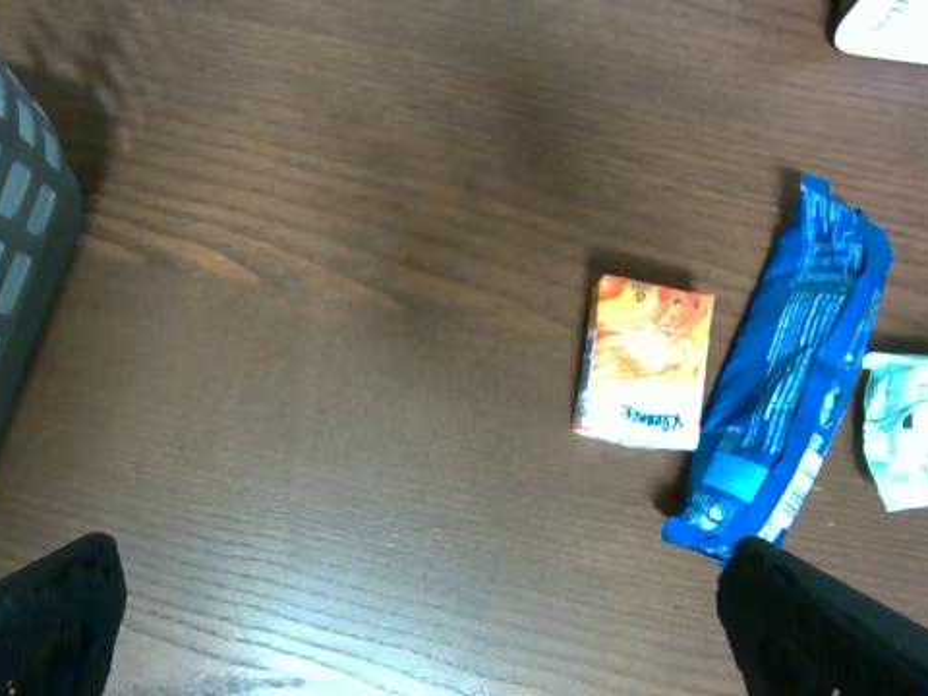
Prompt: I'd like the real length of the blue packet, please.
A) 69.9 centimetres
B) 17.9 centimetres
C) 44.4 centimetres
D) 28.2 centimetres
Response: B

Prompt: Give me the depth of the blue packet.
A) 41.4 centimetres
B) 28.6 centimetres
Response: B

